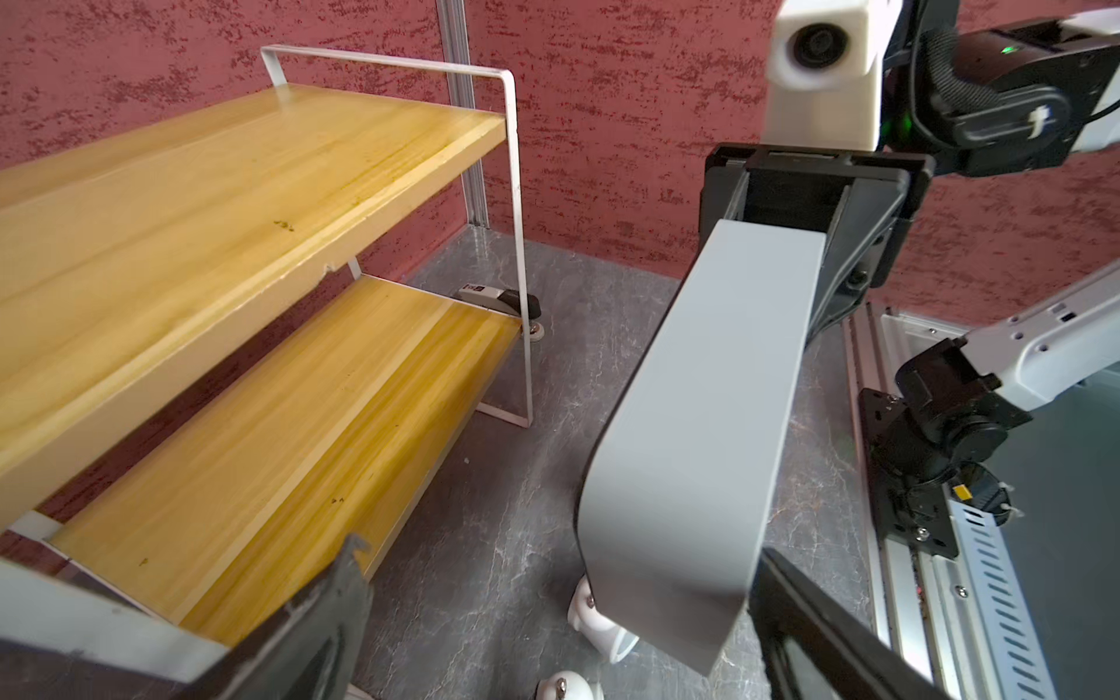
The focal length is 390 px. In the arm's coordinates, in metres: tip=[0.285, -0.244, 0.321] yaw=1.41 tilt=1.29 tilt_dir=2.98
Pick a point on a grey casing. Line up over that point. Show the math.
Grey casing: pixel (698, 424)
Going straight down, the gripper lands: below the image
Error right in the image ≈ 0.036 m
Error up in the image ≈ 0.025 m
Image right, in the arm's axes = (cos(yaw), sin(yaw)) = (cos(1.41), sin(1.41)) = (0.160, 0.987)
Image up, in the arm's axes = (-sin(yaw), cos(yaw)) = (-0.987, 0.160)
Move = error right * image right + error up * image up = 0.036 * (0.160, 0.987) + 0.025 * (-0.987, 0.160) = (-0.019, 0.040) m
Goal = tip + move = (0.285, -0.244) + (-0.019, 0.040) = (0.266, -0.204) m
Distance to move = sqrt((-0.019)^2 + 0.040^2) = 0.044 m
Lined up before moving (within 0.02 m)? 0.044 >= 0.02, so no
